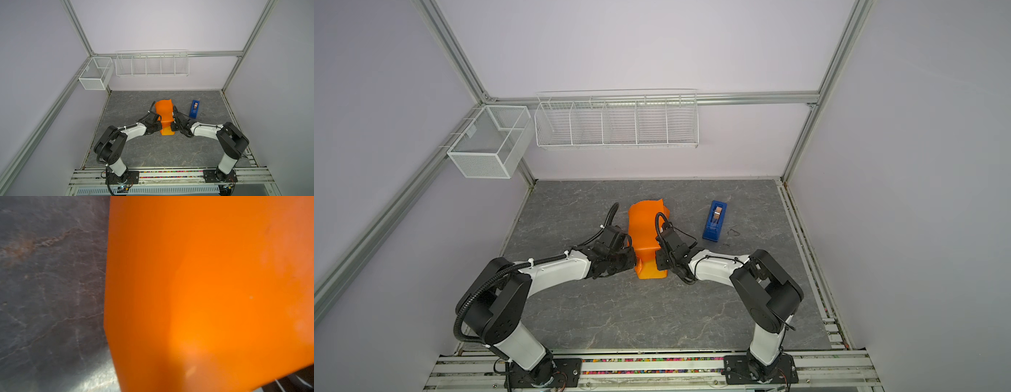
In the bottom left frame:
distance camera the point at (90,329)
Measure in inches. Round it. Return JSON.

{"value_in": 4}

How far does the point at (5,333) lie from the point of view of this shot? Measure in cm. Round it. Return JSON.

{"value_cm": 8}

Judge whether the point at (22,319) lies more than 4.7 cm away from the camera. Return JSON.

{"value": true}

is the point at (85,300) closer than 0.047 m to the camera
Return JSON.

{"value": false}

